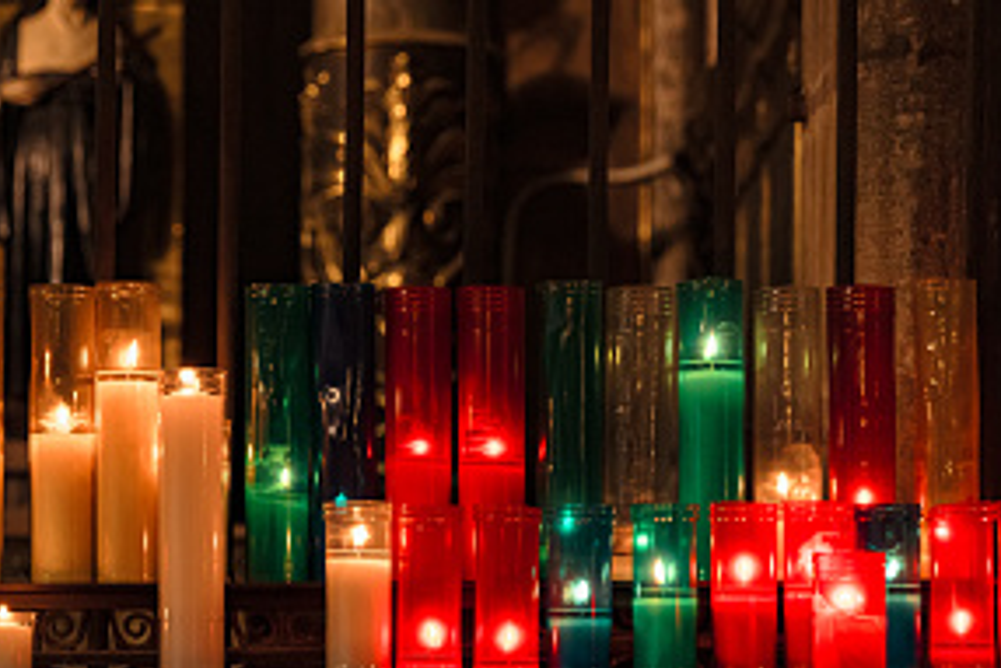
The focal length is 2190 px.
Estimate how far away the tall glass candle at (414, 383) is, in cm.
311.1
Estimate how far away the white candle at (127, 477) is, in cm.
306.1
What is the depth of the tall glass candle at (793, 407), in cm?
313.5
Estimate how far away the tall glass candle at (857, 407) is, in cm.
311.3
